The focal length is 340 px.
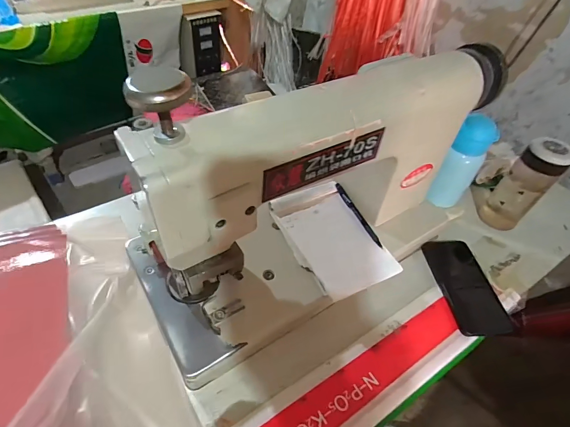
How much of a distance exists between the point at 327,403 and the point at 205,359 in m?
0.16

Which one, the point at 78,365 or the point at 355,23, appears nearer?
the point at 78,365

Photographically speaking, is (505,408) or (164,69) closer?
(505,408)

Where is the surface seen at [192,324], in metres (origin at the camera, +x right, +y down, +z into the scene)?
(-0.120, 0.143, 0.428)

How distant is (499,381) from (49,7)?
5.971ft

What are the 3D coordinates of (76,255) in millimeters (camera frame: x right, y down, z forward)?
(-309, 63, 480)

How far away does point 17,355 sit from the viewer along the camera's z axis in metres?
0.44

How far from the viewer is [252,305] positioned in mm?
453

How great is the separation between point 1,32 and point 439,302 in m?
1.49

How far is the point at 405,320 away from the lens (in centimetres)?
51.8

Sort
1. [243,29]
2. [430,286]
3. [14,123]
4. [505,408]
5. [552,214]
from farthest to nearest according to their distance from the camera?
[243,29]
[14,123]
[505,408]
[552,214]
[430,286]

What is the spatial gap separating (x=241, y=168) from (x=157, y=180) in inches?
2.93

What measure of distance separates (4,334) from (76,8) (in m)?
1.25

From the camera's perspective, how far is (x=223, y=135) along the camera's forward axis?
0.32 metres

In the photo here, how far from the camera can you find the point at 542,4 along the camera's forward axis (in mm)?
748

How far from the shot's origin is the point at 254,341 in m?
0.44

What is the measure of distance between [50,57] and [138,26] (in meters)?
0.35

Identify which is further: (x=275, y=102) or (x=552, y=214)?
(x=552, y=214)

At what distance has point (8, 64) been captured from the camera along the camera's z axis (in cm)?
115.8

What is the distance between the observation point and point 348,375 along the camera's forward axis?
460 mm

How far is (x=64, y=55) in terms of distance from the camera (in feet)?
4.08

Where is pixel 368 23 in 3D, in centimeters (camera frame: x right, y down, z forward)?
(21.9, -50.7, 91.5)

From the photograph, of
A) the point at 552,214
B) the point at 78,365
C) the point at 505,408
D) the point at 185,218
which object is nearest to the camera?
the point at 185,218
